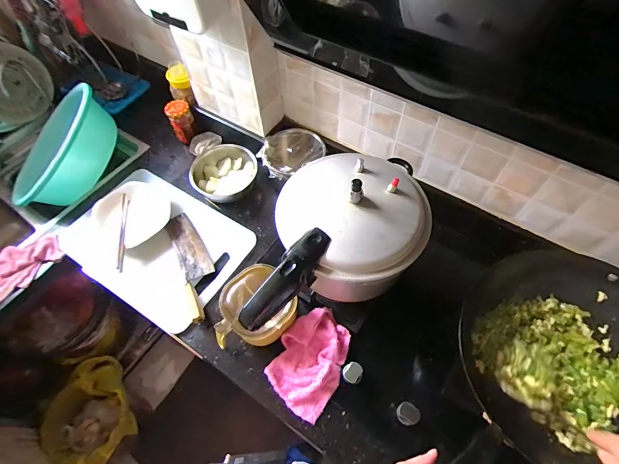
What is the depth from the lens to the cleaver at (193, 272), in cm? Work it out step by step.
Opposite edges: (173, 217), (204, 319)
True size parallel to the image plane ≈ 25.0 cm
Size in pixels = √((204 − 173)² + (319 − 217)²) = 107 px
Focal length ≈ 350 px
Depth = focal length × true size / size in pixels = 350 × 25.0 / 107 = 81.8 cm
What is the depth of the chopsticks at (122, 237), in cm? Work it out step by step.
Opposite edges: (126, 194), (120, 272)
True size parallel to the image plane ≈ 19.0 cm
Size in pixels = √((126 − 120)² + (272 − 194)²) = 78 px
Depth = focal length × true size / size in pixels = 350 × 19.0 / 78 = 85.3 cm
